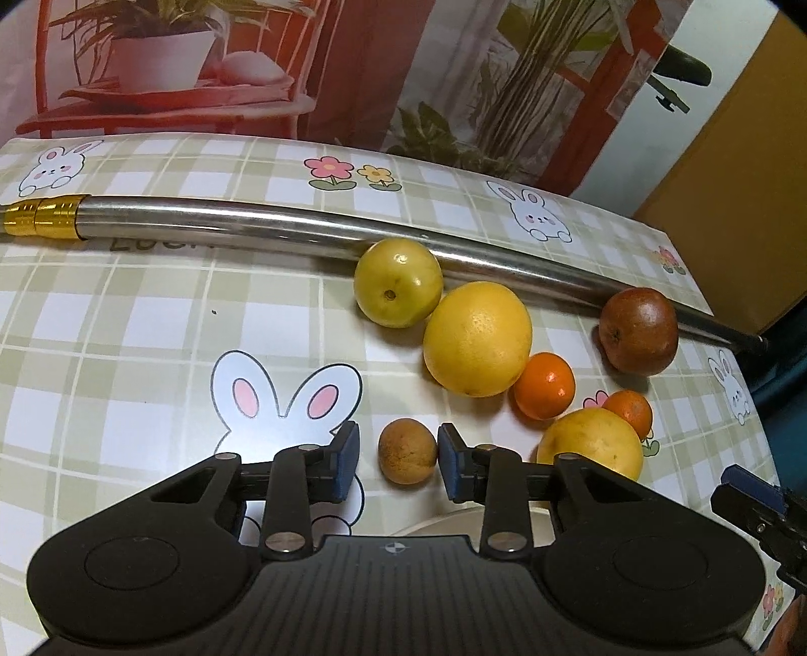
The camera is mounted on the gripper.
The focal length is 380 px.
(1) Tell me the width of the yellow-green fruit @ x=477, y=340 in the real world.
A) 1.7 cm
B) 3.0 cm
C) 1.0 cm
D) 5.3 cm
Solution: D
